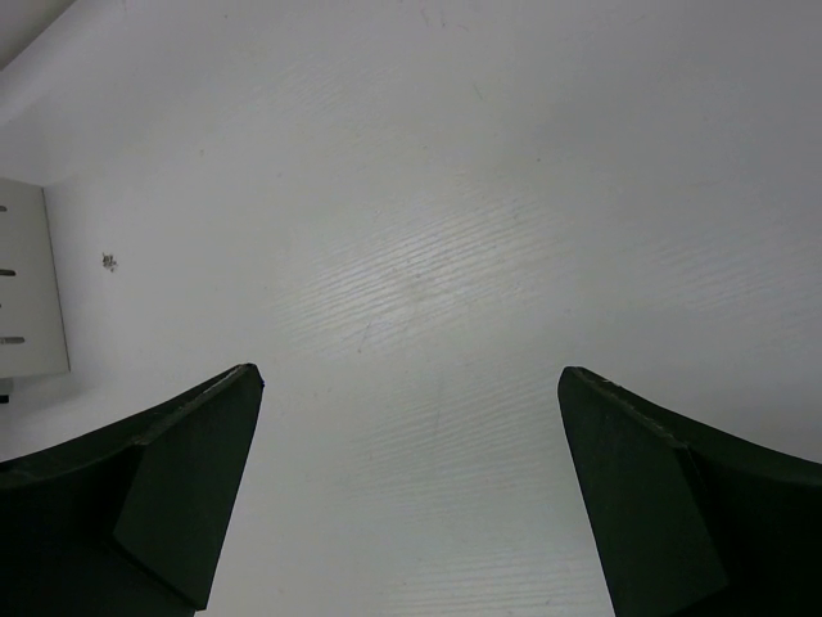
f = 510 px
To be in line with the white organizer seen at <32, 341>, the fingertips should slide 13in to the left.
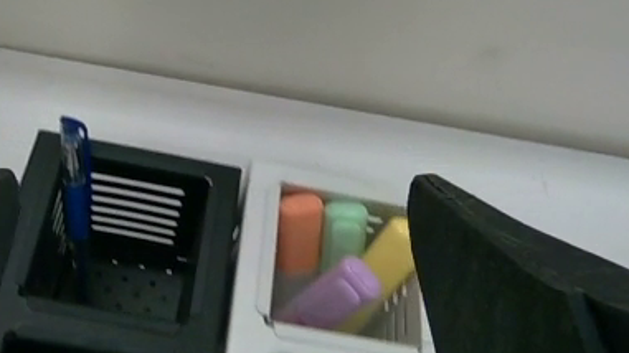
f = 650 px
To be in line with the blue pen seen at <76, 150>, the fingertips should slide 3in to the left.
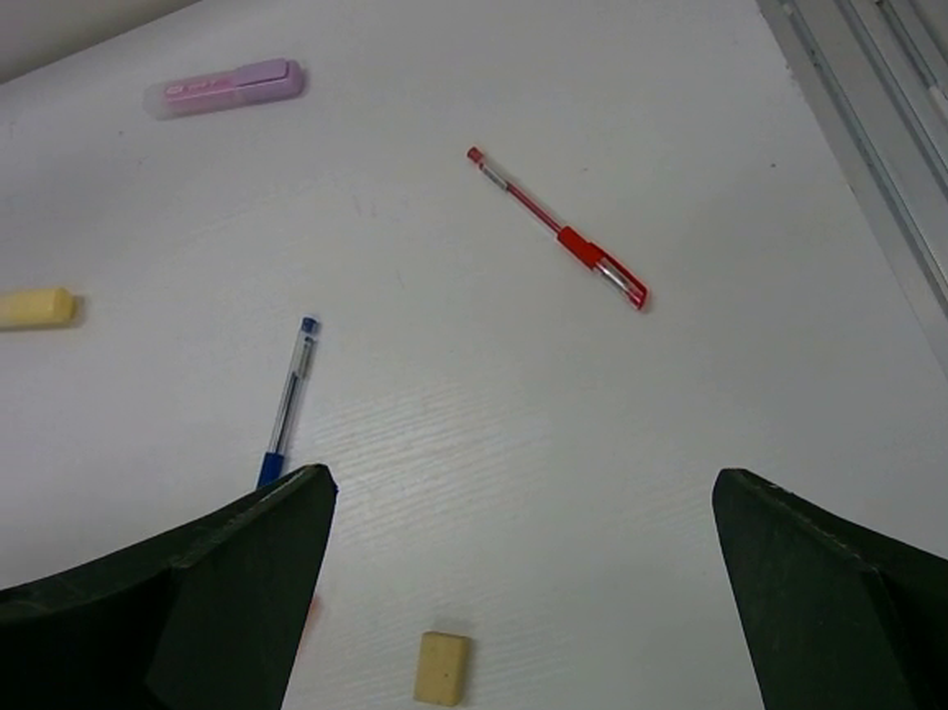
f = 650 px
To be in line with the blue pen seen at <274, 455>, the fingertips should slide 6in to the left.
